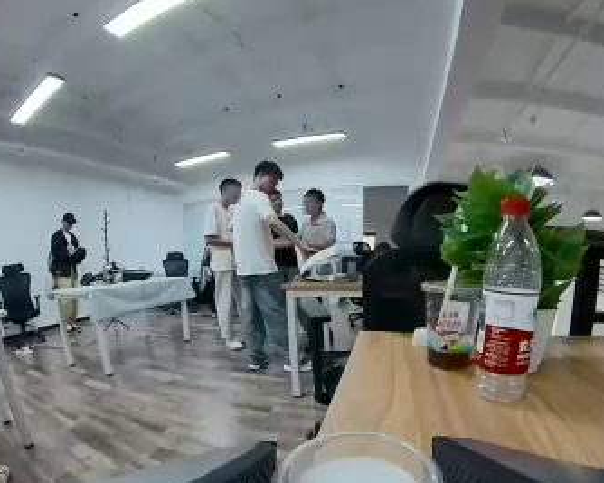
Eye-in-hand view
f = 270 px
Seen from the camera, the spot at pixel 103,346 lies at a depth of 2.1 m.
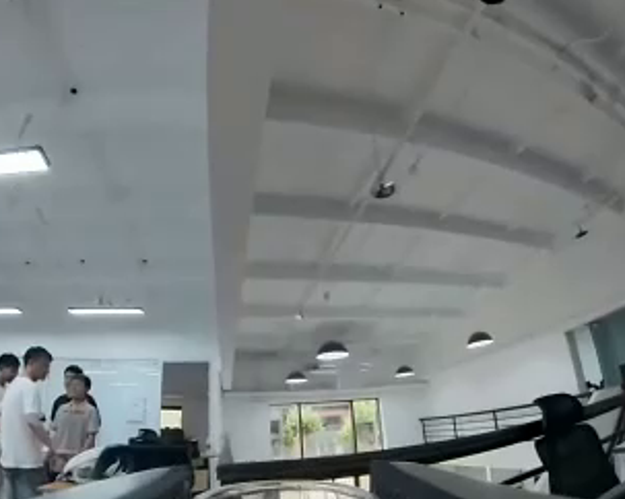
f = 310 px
Seen from the camera, the spot at pixel 508,250 lies at a depth of 5.3 m.
